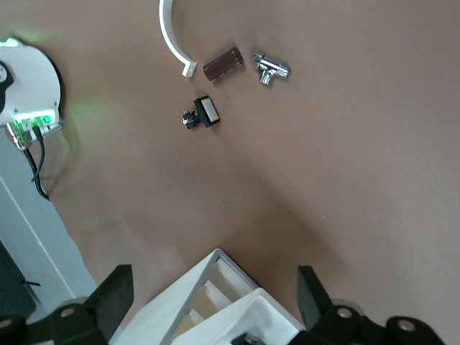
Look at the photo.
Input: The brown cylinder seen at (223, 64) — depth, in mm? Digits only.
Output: 440
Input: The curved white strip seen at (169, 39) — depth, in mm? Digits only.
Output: 461
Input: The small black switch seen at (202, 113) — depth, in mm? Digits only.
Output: 472
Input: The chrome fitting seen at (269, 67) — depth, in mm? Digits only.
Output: 420
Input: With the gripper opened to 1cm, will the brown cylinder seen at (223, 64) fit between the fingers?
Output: no
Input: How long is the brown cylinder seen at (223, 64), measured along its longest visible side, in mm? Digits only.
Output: 64
